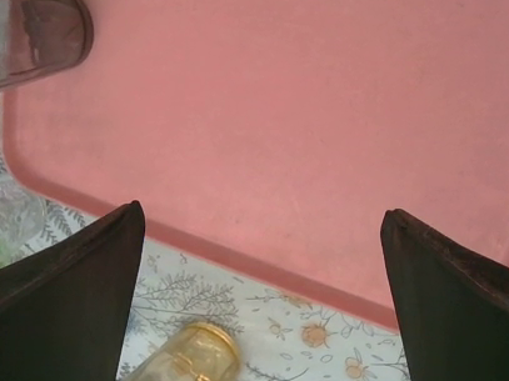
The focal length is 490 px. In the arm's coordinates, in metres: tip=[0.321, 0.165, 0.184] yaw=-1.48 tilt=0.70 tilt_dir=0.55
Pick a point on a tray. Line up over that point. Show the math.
Tray: at (328, 81)
Going straight down, the gripper lands at: (361, 121)
Error right in the image ≈ -0.022 m
Error up in the image ≈ 0.024 m
Image right, in the arm's axes = (cos(yaw), sin(yaw)) = (cos(-1.48), sin(-1.48)) = (0.091, -0.996)
Image up, in the arm's axes = (-sin(yaw), cos(yaw)) = (0.996, 0.091)
Move = error right × image right + error up × image up = -0.022 × (0.091, -0.996) + 0.024 × (0.996, 0.091) = (0.022, 0.024) m
Goal = tip + move = (0.321, 0.165) + (0.022, 0.024) = (0.343, 0.189) m
Length of the move = √(0.022² + 0.024²) = 0.033 m
Lined up before the move (within 0.02 m)? 0.033 ≥ 0.02, so no
